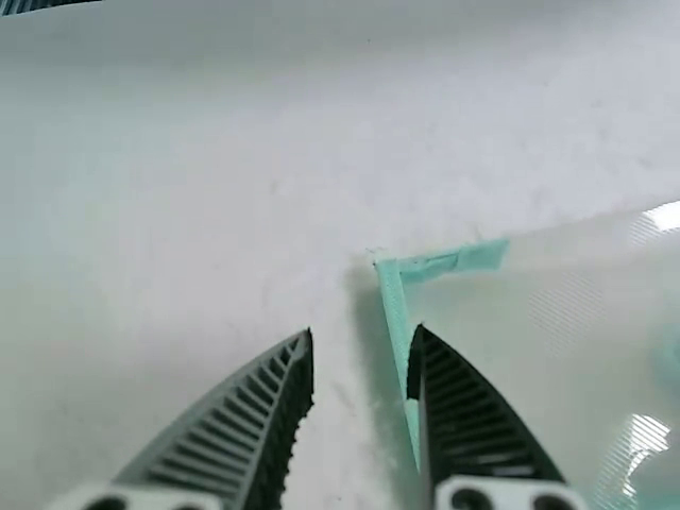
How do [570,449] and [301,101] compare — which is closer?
[570,449]

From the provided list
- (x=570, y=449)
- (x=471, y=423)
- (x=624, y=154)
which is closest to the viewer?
(x=471, y=423)

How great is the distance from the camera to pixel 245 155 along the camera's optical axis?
11.05 inches

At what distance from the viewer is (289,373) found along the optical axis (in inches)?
4.33

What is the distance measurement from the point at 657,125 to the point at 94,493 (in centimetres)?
31.3

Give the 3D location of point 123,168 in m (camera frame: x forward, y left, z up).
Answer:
(0.282, 0.127, 0.051)

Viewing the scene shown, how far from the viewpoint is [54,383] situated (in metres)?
0.230

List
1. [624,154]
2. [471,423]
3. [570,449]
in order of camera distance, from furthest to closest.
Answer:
[624,154], [570,449], [471,423]

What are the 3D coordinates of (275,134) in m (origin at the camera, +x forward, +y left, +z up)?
(0.286, 0.038, 0.072)

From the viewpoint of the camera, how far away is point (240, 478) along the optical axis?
8.2 cm

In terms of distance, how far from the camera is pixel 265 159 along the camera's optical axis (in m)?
0.278

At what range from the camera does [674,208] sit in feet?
0.810

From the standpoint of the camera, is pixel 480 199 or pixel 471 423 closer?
pixel 471 423

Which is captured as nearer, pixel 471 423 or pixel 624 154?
pixel 471 423

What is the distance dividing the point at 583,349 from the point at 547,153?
0.362 feet

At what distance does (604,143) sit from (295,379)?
23.9 centimetres

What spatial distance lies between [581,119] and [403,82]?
0.106 m

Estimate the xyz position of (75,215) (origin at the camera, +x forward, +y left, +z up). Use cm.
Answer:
(27.1, 14.8, 2.3)

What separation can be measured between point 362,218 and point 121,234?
0.132 m

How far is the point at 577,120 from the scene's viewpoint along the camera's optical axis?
0.276m

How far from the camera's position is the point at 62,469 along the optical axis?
0.209 m

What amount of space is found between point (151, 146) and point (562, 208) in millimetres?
236

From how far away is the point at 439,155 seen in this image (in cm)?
27.1
